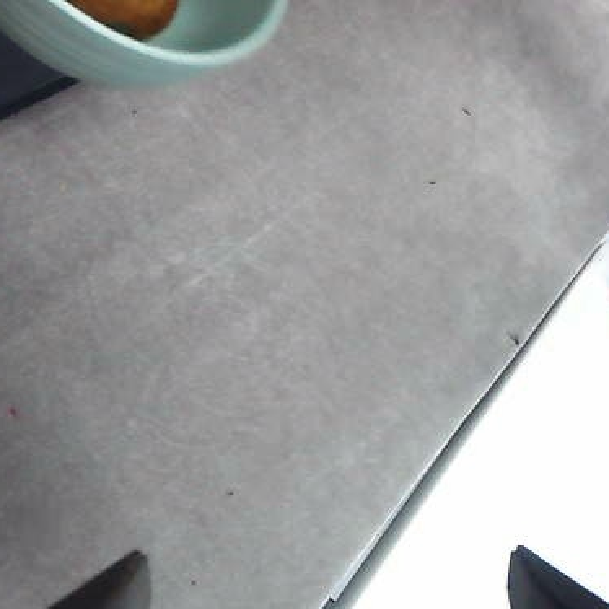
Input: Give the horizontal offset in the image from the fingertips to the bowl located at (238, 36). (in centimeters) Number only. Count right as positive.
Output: -3.6
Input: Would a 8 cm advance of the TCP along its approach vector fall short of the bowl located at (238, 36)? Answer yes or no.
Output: Yes.
